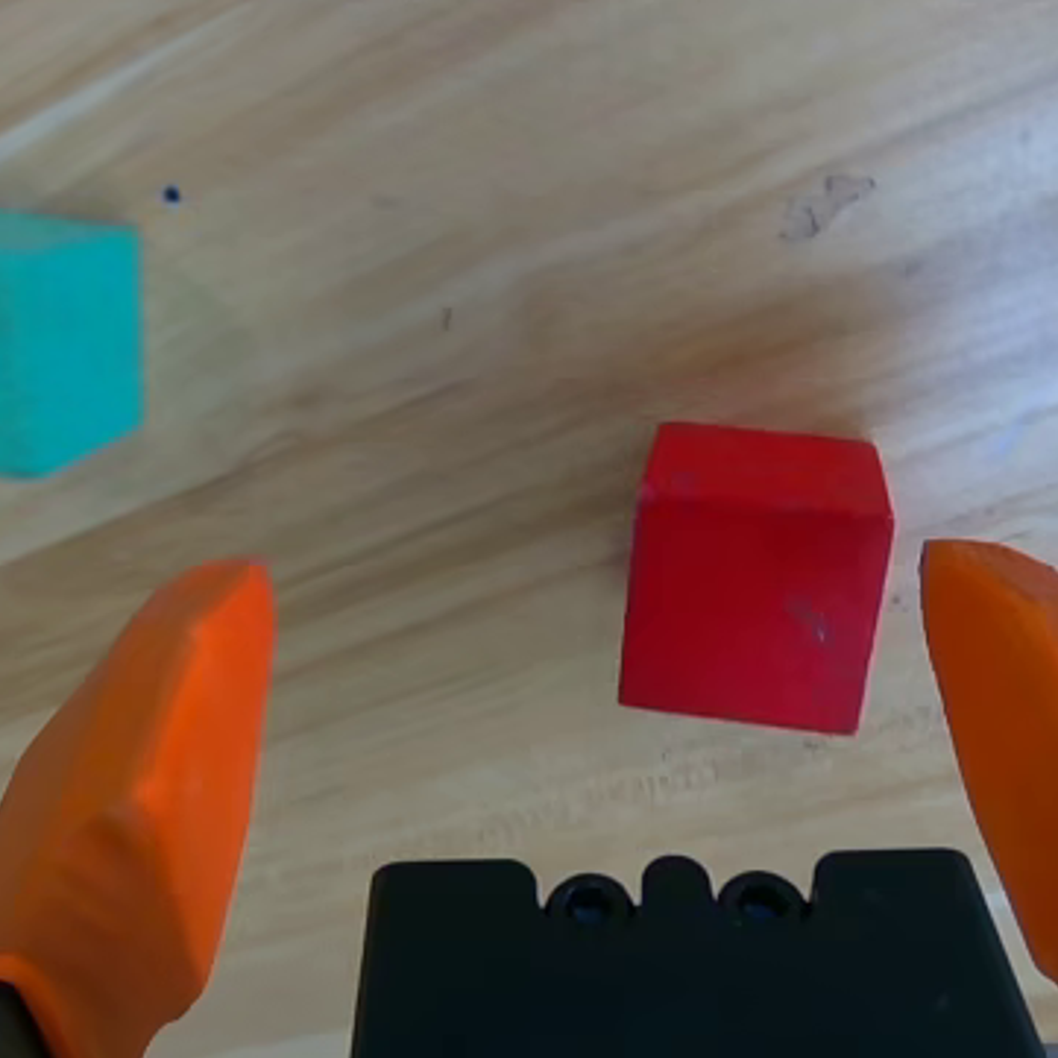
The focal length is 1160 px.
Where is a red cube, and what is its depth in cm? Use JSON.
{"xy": [760, 581], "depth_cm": 18.3}
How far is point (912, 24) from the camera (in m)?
0.188
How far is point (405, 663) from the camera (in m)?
0.249
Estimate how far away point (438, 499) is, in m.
0.234
